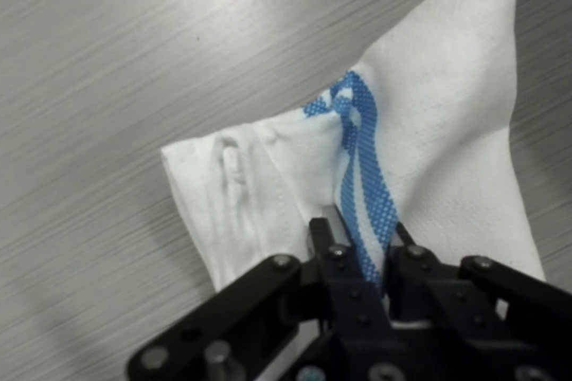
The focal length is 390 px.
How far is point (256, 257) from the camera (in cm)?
17.7
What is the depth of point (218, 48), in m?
0.184
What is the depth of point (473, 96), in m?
0.153
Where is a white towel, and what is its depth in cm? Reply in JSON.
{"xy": [389, 150], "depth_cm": 15.7}
